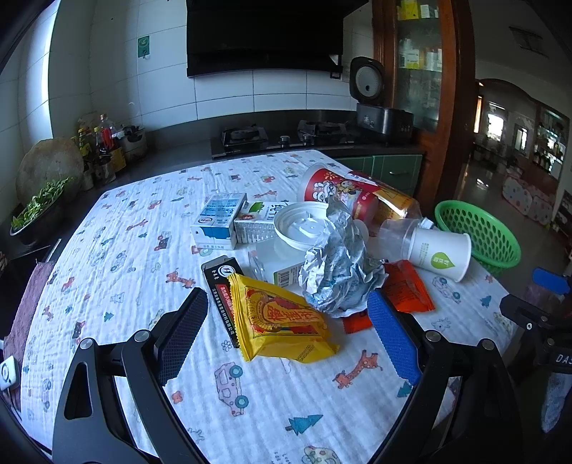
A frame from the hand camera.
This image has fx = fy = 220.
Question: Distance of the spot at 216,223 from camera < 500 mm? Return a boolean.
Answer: True

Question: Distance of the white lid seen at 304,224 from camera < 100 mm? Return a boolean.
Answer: False

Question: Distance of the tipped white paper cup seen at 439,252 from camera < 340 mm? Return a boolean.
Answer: True

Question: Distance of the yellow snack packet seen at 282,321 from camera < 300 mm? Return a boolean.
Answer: True

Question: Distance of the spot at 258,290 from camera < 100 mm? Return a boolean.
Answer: False

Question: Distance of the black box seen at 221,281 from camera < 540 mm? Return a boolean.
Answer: True

